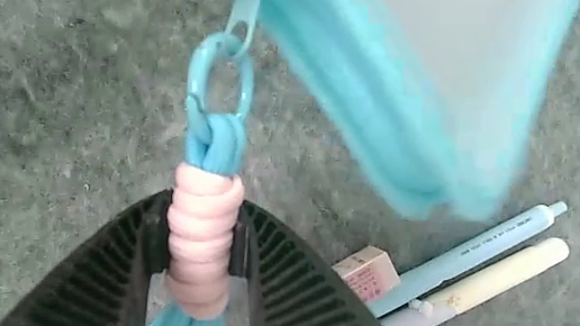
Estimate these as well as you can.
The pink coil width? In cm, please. about 1.5 cm
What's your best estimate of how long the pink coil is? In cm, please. about 3.6 cm
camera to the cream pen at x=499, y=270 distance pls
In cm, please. about 23.1 cm
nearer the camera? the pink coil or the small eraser the pink coil
